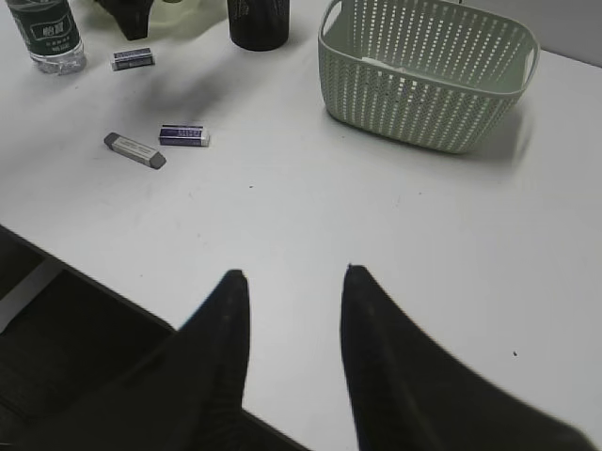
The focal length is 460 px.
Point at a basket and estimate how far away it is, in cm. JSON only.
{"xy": [468, 54], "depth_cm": 52.9}
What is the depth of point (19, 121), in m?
0.489
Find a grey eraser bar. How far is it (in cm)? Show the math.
Position in the image: (138, 152)
Edge pixels: (104, 138), (164, 163)
Apparent span = √((164 - 104)² + (163 - 138)²) = 65 px
Physical span ≈ 6.7 cm
Depth = focal length · physical span / apparent span = 460 · 6.7 / 65 = 47.4 cm
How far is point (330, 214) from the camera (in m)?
0.429
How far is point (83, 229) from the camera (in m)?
0.407
